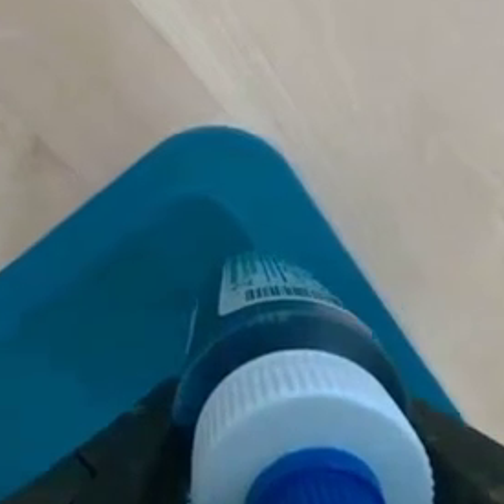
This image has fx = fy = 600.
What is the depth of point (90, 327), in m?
0.19
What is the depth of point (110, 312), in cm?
18.7
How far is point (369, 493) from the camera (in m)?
0.07
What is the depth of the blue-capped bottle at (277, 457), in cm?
7.2
